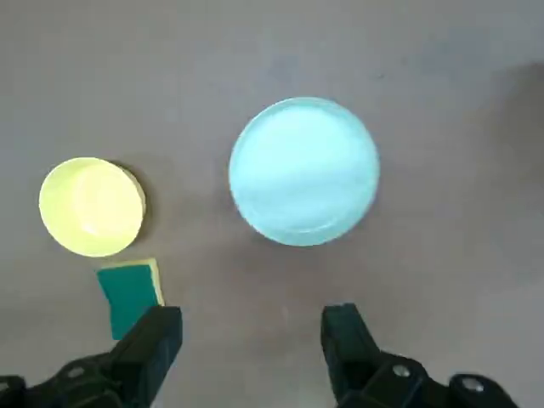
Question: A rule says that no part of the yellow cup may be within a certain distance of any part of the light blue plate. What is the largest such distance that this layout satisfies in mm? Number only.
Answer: 105

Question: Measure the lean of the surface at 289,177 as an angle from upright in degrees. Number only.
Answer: 89

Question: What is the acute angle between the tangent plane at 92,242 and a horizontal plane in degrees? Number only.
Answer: 67

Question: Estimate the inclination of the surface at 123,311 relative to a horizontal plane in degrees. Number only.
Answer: 1

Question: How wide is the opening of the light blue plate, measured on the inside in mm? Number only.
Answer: 175

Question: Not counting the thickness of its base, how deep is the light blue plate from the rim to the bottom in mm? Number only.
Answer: 16

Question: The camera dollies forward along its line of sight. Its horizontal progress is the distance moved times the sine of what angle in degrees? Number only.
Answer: 11

